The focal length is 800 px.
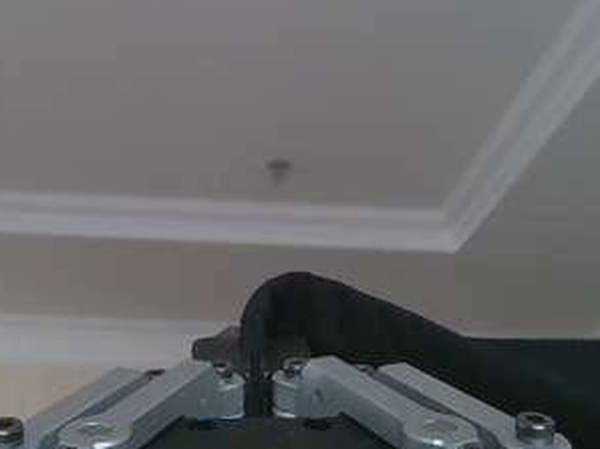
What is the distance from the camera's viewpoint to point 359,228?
239.5cm

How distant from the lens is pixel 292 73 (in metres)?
1.833

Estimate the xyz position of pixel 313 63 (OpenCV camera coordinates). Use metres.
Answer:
(0.028, -0.370, 1.813)

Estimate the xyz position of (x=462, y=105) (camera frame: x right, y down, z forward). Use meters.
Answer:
(0.394, -0.295, 1.998)

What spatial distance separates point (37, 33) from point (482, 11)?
0.951 metres

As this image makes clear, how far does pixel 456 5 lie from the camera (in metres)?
1.674

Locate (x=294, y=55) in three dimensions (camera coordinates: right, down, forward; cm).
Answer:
(-1.3, -38.2, 178.0)

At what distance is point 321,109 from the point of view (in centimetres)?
195.5

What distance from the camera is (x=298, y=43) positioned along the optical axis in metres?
1.749

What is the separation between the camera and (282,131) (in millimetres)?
2023

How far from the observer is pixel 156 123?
6.363 feet

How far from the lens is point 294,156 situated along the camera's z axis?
6.903 feet

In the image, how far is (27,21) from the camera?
1.599 meters

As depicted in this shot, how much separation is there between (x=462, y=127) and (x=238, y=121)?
0.573 m
